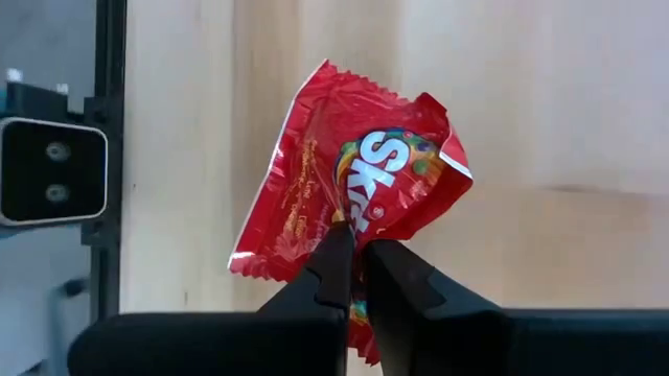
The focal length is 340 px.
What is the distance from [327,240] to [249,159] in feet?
0.260

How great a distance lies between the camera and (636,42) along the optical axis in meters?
0.115

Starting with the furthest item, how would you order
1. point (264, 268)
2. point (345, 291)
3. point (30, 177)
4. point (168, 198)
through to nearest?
point (168, 198)
point (30, 177)
point (264, 268)
point (345, 291)

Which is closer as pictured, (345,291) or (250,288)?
(345,291)

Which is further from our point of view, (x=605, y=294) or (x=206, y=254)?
(x=206, y=254)

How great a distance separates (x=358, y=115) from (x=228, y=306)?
0.363 ft

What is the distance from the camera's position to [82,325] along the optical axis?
0.615ft

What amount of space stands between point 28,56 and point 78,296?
0.143 metres

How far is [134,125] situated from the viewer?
17.6 centimetres

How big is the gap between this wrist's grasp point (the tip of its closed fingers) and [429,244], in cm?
3.8

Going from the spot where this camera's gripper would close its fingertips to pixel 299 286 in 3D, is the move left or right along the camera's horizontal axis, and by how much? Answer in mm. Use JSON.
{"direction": "left", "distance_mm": 17}

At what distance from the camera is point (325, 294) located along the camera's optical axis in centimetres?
6.4

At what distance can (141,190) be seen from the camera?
0.175 meters

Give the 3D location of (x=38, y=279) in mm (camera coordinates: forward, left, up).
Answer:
(197, 172, -55)

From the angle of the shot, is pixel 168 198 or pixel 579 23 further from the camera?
pixel 168 198

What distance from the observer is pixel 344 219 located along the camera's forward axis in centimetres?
10.5

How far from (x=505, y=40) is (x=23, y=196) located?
0.201 meters

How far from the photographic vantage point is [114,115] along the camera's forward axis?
0.177m

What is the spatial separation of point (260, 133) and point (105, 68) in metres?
0.101

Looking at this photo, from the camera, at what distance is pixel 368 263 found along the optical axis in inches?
3.66

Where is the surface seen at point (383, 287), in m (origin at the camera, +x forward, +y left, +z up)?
(0.081, -0.012, -0.024)

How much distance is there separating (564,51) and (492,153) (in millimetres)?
43

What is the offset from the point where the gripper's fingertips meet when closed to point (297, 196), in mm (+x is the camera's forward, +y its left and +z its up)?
(5, 23, 15)

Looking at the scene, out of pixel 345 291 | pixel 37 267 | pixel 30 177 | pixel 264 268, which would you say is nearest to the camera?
pixel 345 291

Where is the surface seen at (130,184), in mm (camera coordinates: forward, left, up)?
(177, 106, 1)

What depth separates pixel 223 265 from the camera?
16.1 centimetres

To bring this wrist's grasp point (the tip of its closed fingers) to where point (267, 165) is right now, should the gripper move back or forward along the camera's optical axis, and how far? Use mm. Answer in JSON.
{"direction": "forward", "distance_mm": 45}
